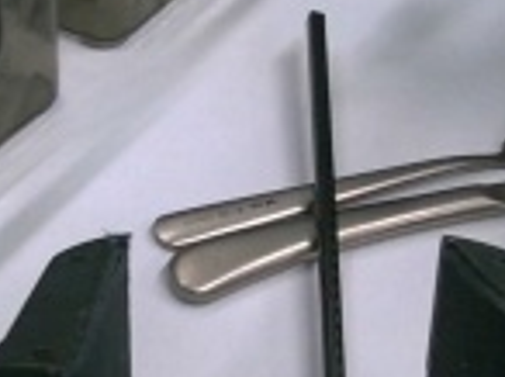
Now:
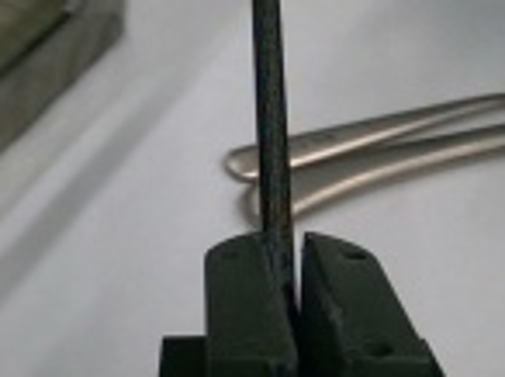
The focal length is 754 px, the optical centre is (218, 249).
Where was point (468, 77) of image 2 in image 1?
[430, 141]
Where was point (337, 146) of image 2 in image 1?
[279, 212]
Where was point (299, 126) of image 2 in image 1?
[238, 191]
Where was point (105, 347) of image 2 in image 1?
out of view
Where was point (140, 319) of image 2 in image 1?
out of view
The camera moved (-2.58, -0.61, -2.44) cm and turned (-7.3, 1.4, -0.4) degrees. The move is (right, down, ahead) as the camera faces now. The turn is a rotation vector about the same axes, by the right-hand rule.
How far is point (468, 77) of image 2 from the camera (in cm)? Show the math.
Same point in image 1: (430, 141)
Lens distortion: small
Without the rotation = (430, 141) rotated by (7.3, -1.4, 0.4) degrees = (417, 43)
Shift in x = 417 − 468 = -51 px
Pixels from centre = 417 − 218 = 199 px
Depth = (focal length × move right − pixels from centre × move ahead) ÷ shift = (754 × (-2.58) − 199 × (-2.44)) ÷ (-51) = (-1945.32 − (-485.56)) ÷ (-51) = -1459.76 ÷ (-51) = 28.6 cm
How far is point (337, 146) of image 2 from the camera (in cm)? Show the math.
Same point in image 1: (279, 212)
Lens distortion: small
Without the rotation = (279, 212) rotated by (7.3, -1.4, 0.4) degrees = (262, 115)
Shift in x = 262 − 337 = -75 px
Pixels from centre = 262 − 218 = 44 px
Depth = (focal length × move right − pixels from centre × move ahead) ÷ shift = (754 × (-2.58) − 44 × (-2.44)) ÷ (-75) = (-1945.32 − (-107.36)) ÷ (-75) = -1837.96 ÷ (-75) = 24.5 cm
